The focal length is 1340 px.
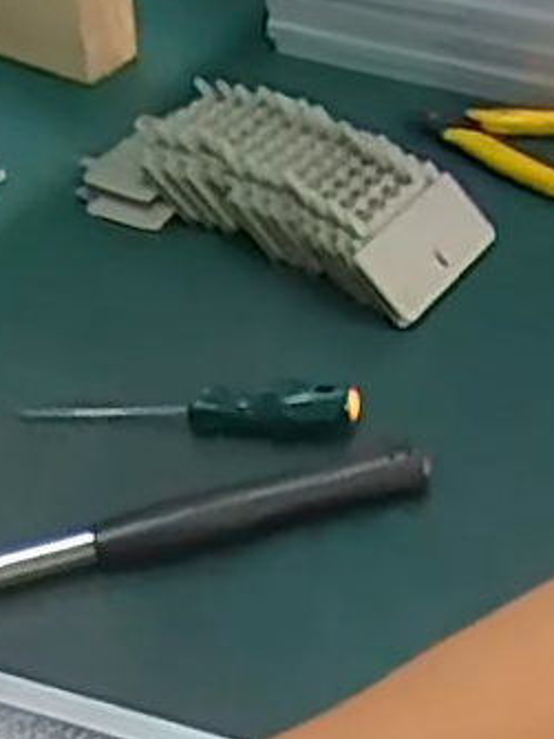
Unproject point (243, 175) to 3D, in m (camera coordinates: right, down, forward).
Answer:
(-0.015, -0.094, 0.661)

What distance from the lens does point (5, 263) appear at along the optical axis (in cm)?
67.2

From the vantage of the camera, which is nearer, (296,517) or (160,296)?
(296,517)

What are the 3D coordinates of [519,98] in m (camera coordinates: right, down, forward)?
(0.138, -0.154, 0.760)

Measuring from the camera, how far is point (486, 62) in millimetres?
759

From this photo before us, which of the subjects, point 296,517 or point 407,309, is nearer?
point 296,517

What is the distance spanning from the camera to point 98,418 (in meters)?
0.578

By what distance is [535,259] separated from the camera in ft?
2.175

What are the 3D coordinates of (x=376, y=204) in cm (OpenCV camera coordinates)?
(4.7, -7.8, 63.6)

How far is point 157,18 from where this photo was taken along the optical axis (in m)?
0.803

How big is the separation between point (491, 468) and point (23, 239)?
0.272 meters

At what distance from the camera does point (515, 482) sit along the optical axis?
22.07 inches

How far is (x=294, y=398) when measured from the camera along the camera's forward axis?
554mm

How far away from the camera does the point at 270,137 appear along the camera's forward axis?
2.225ft

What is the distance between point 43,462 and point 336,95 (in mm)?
344

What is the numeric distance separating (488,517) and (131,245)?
0.787 feet

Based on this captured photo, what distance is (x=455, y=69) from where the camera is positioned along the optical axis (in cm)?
77.1

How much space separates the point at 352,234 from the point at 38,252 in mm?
162

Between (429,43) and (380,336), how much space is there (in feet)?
0.780

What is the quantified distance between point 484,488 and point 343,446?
61 millimetres
